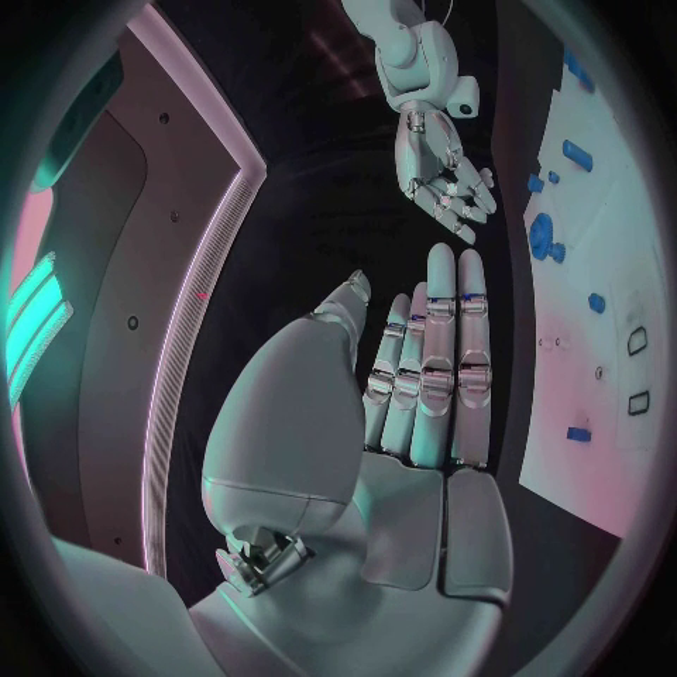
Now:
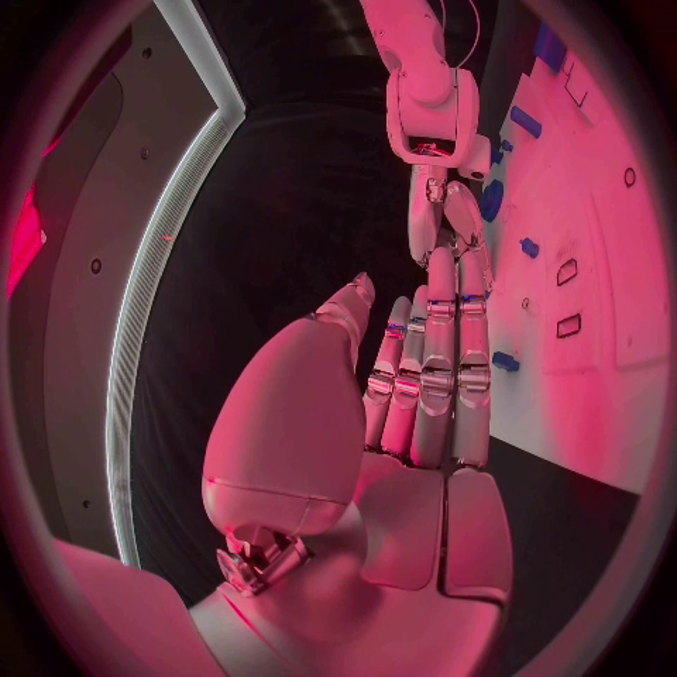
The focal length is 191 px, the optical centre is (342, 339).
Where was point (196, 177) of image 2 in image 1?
[225, 234]
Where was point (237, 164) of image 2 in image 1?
[264, 219]
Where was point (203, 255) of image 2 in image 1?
[238, 313]
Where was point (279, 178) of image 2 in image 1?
[308, 231]
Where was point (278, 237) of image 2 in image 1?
[312, 292]
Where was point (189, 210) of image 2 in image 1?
[221, 267]
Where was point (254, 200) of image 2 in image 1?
[284, 256]
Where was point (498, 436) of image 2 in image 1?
[568, 511]
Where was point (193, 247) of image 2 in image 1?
[227, 304]
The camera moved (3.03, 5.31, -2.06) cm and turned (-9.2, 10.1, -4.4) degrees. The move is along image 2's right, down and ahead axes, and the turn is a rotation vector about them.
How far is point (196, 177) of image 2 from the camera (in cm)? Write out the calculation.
Same point in image 1: (225, 234)
Lens distortion: too large to triangulate
Estimated depth: about 93.0 cm
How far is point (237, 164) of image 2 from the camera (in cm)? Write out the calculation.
Same point in image 1: (264, 219)
Lens distortion: too large to triangulate
Estimated depth: about 91.5 cm
